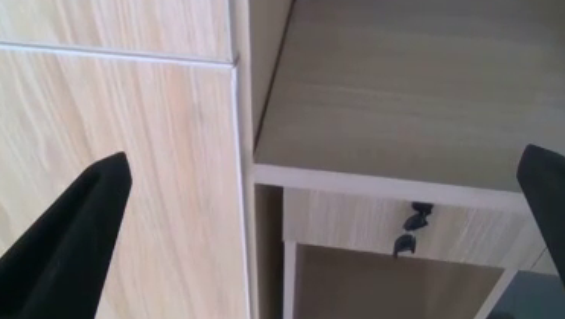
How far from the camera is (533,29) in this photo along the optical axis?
671 millimetres

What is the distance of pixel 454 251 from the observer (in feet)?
1.88

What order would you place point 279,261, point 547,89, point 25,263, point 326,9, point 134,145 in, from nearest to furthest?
point 25,263 → point 134,145 → point 547,89 → point 326,9 → point 279,261

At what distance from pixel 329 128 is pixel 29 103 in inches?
12.26

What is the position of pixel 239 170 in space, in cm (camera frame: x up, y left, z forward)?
(-1.2, 4.5, 52.3)

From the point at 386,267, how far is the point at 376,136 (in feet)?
1.89

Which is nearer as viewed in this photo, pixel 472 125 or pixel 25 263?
pixel 25 263

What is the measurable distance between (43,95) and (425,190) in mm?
391

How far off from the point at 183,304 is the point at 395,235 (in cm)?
37.5

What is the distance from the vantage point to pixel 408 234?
525 mm

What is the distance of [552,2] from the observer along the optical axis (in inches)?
28.29

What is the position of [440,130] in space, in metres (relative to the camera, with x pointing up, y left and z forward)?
(0.029, -0.167, 0.540)

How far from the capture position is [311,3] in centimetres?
70.8

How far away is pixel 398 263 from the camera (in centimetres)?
104.7

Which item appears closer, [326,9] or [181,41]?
[181,41]

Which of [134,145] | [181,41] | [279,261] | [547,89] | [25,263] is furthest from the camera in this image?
[279,261]

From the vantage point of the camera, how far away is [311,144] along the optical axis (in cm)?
52.7

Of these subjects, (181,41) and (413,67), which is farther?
(413,67)

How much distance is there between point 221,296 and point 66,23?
0.44 meters

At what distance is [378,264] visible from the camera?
1045mm

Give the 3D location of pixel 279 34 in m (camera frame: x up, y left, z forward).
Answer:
(0.149, 0.004, 0.620)

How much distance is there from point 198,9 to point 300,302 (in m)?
0.72

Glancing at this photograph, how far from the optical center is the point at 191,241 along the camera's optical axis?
25.13 inches
